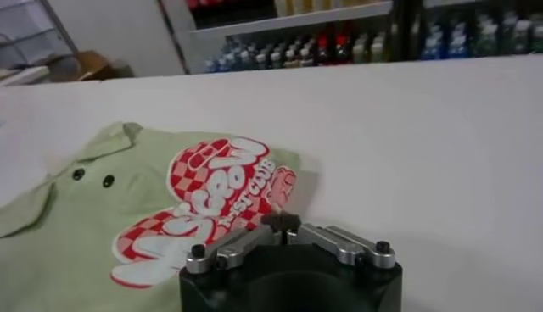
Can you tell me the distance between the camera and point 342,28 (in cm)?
106.7
